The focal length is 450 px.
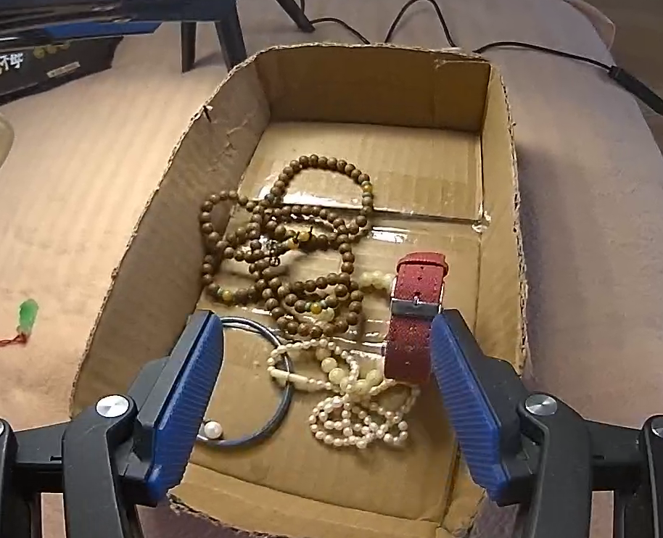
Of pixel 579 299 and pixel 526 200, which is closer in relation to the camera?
pixel 579 299

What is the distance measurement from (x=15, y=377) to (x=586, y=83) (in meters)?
0.496

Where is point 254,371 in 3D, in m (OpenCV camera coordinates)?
(-0.039, 0.054, 0.225)

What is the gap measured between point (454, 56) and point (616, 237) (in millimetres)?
154

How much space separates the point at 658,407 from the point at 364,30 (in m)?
0.385

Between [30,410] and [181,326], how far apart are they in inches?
5.08

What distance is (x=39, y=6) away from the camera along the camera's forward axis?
2.59 inches

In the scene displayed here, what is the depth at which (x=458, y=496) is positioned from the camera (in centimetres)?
17.4

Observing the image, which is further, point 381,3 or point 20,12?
point 381,3

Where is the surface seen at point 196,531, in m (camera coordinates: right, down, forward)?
(-0.067, 0.137, 0.193)

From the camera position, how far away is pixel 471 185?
26.0cm

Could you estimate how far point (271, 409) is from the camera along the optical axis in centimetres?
21.4

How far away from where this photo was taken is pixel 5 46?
0.431 feet

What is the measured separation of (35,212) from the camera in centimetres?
32.4

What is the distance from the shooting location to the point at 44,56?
15.35 inches

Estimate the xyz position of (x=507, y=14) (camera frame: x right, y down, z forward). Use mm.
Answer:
(177, -245, 363)

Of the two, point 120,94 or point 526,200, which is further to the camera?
point 120,94

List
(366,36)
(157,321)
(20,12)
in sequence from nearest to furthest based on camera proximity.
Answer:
1. (20,12)
2. (157,321)
3. (366,36)

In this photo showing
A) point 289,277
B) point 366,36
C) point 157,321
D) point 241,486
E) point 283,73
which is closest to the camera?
point 241,486

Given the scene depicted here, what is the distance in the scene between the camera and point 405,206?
26.1cm

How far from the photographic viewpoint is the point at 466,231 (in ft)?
0.818

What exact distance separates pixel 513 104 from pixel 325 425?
0.263 meters

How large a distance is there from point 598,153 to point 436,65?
0.455 ft
